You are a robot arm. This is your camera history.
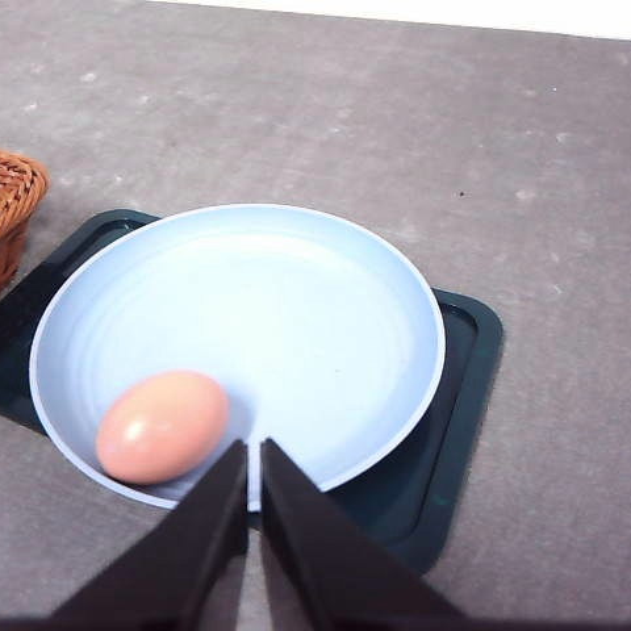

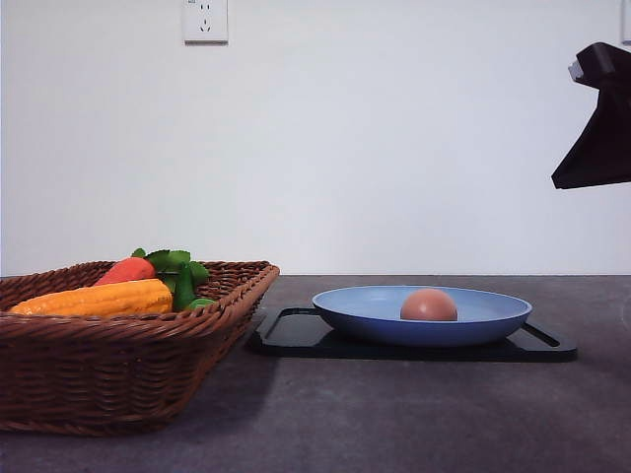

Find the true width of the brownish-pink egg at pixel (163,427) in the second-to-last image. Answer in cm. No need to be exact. 6
